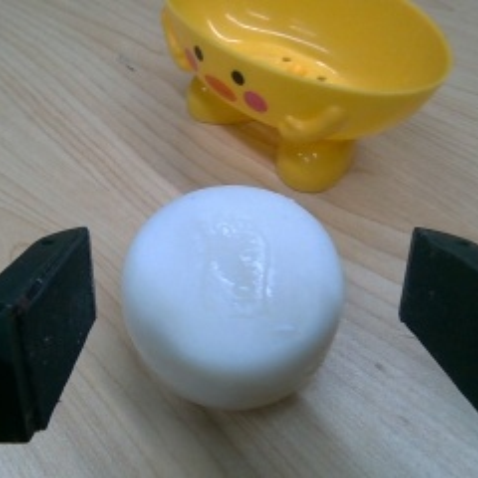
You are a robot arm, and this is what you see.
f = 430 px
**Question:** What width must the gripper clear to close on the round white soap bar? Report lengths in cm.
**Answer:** 6.1

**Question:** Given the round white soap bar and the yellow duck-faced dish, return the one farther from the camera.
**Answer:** yellow duck-faced dish

